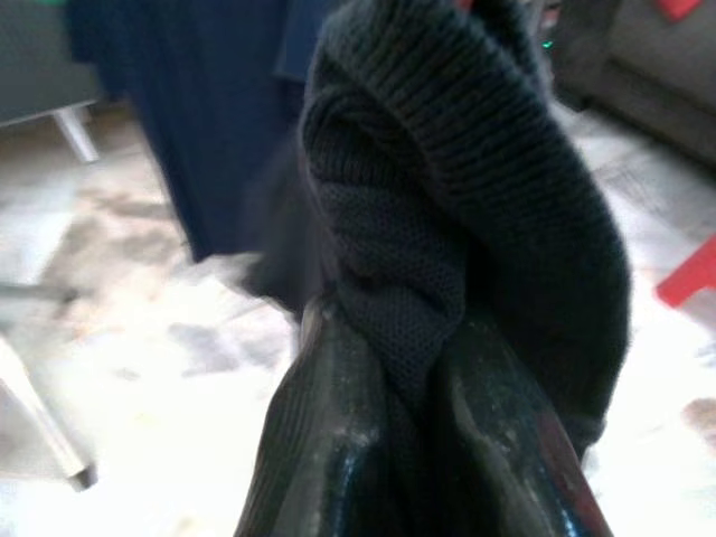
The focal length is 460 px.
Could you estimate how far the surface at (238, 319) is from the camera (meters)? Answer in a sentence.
Relative to the camera, the surface at (238, 319) sits at a depth of 0.943 m.
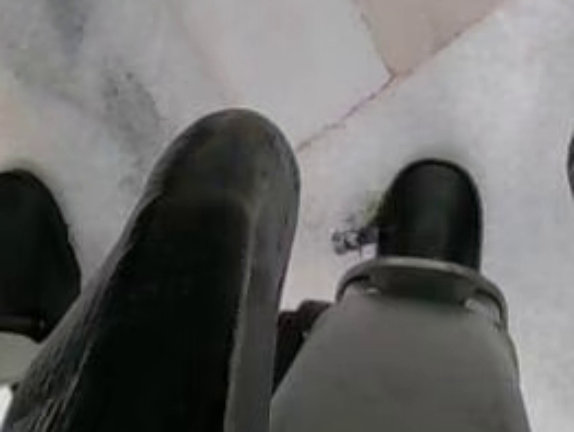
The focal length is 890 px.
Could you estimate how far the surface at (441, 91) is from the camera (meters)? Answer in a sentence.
Relative to the camera, the surface at (441, 91) sits at a depth of 0.589 m.
